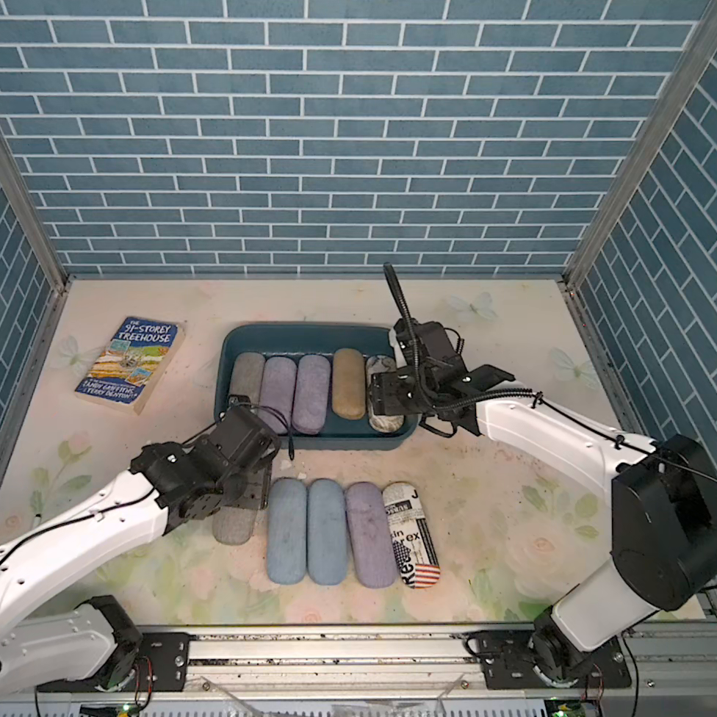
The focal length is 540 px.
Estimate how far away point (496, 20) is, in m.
0.85
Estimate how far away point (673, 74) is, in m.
0.91
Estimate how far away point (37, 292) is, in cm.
119.9
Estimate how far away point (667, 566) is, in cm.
44.8
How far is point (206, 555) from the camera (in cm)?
84.8
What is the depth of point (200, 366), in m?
1.08
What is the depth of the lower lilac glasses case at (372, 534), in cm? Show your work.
Edge pixels: (363, 480), (380, 588)
Real span ≈ 16.3 cm
Span in pixels = √((380 - 363)² + (588 - 480)²) = 109 px
Depth = focal length · real span / span in pixels = 540 · 16.3 / 109 = 80.8 cm
